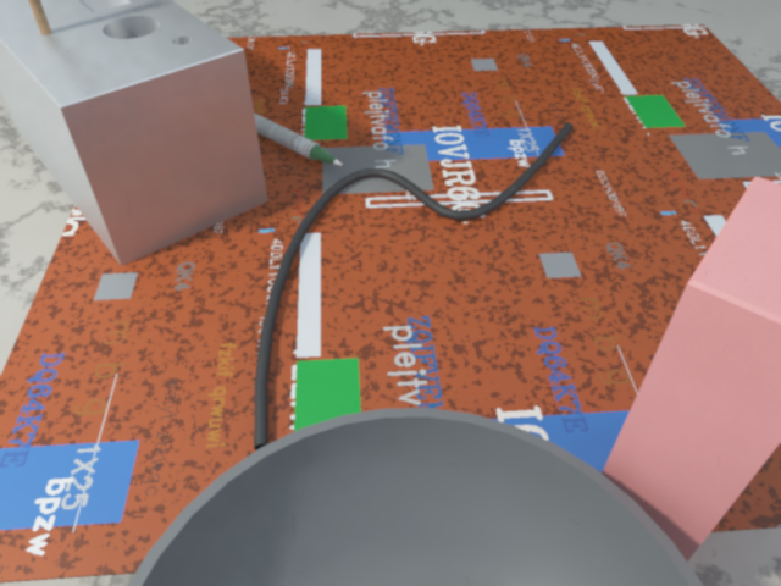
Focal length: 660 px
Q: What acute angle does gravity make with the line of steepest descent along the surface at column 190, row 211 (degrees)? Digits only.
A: 0
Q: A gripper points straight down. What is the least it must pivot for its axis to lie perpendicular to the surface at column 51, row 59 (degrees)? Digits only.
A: 0
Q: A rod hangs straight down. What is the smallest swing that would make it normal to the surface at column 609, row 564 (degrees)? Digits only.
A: 58
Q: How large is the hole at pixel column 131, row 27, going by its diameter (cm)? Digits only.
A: 2.3
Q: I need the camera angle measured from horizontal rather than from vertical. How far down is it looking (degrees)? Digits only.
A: 45
